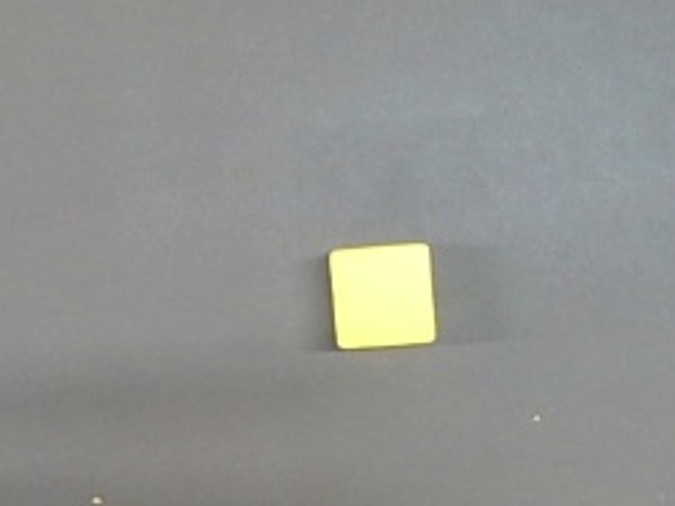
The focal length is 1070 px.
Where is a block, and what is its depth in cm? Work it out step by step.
Position in the image: (380, 283)
Endpoints: (379, 248), (387, 347)
Apparent size = √((387 − 379)² + (347 − 248)²) = 99 px
Physical size ≈ 4.9 cm
Distance from the camera = focal length × physical size ÷ apparent size = 1070 × 4.9 ÷ 99 = 53.0 cm
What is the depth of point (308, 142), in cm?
56.3
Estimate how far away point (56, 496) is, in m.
0.591
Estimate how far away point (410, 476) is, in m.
0.585
